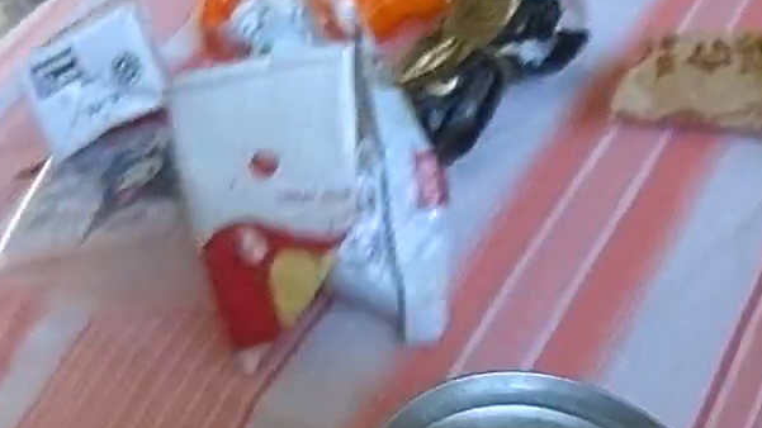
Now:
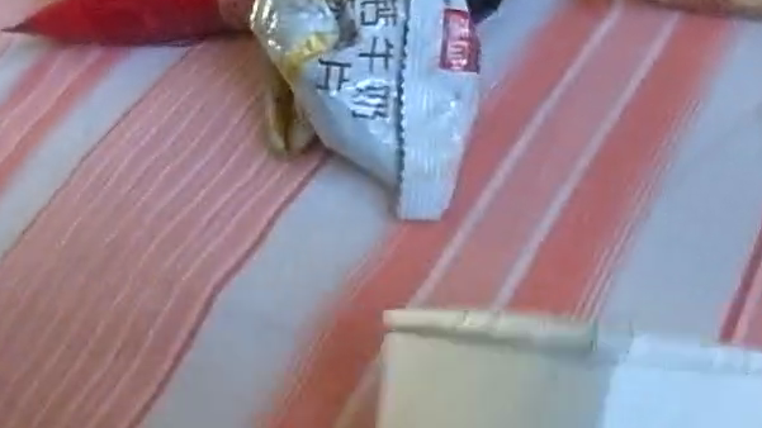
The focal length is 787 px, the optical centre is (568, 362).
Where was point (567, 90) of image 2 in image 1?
[560, 218]
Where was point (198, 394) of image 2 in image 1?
out of view
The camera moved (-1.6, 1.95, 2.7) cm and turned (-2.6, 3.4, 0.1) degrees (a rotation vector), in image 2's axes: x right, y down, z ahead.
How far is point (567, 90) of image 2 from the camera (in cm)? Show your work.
Same point in image 1: (560, 218)
Lens distortion: too large to triangulate
Depth by eye ≈ 20.1 cm
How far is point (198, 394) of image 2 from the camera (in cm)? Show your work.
Same point in image 1: out of view, so can't triangulate
Depth by eye ≈ 16.5 cm
